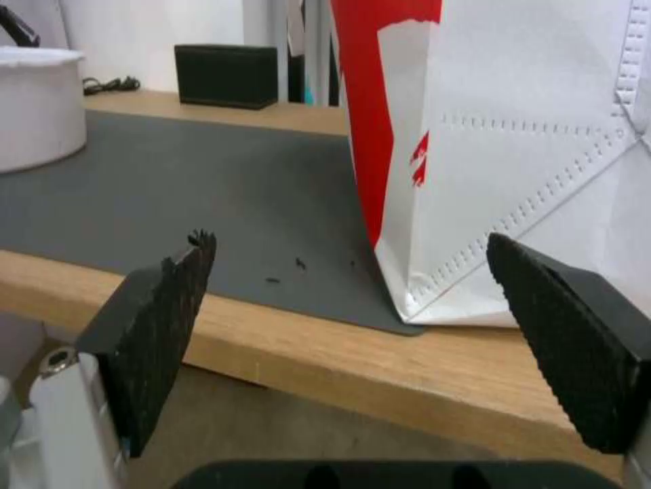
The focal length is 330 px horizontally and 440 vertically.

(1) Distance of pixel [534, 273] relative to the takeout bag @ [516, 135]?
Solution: ~11.0 centimetres
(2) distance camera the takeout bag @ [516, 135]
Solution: ~18.6 centimetres
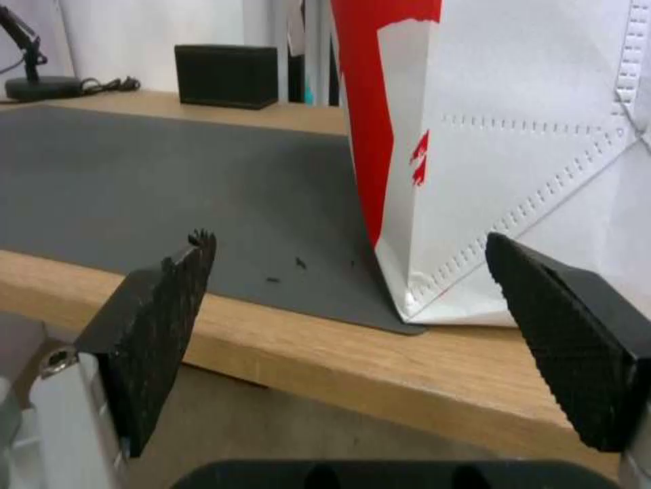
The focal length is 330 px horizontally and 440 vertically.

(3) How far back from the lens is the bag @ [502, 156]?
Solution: ~19.0 centimetres
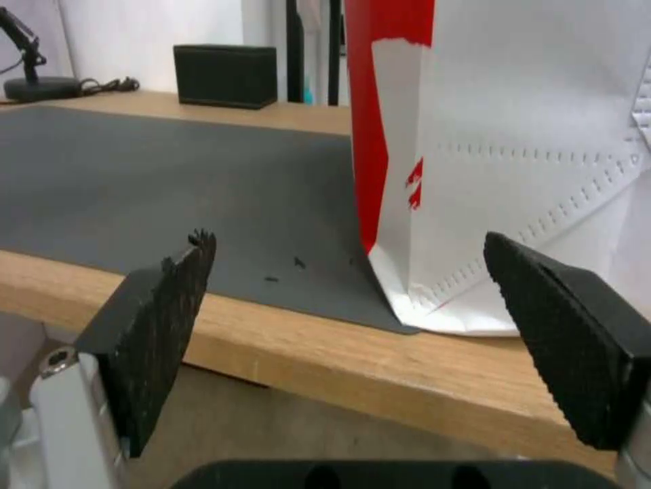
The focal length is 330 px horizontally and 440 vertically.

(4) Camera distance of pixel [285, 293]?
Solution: ~25.2 centimetres
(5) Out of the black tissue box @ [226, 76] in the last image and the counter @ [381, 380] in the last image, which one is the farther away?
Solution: the black tissue box
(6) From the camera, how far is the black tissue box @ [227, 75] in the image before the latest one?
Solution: ~72.1 centimetres
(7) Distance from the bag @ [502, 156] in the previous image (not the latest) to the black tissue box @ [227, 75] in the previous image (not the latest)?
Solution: ~66.5 centimetres
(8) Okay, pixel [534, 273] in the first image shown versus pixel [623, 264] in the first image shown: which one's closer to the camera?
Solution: pixel [534, 273] in the first image shown
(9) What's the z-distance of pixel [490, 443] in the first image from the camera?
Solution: ~20.2 centimetres
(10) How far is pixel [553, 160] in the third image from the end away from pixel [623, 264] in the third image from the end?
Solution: ~7.2 centimetres
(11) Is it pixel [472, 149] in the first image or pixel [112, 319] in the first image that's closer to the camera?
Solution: pixel [112, 319] in the first image
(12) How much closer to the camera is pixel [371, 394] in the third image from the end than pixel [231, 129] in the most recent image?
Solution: 38.8 centimetres
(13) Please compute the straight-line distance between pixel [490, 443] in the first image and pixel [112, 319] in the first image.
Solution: ~21.1 centimetres
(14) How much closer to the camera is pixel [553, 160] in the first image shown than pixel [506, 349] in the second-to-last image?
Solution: 3.6 centimetres
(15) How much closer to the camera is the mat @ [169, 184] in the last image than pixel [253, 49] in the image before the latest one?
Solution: 32.6 centimetres
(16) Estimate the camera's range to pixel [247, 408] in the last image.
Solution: ~116.2 centimetres
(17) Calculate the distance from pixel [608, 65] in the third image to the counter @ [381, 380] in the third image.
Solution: ~18.0 centimetres
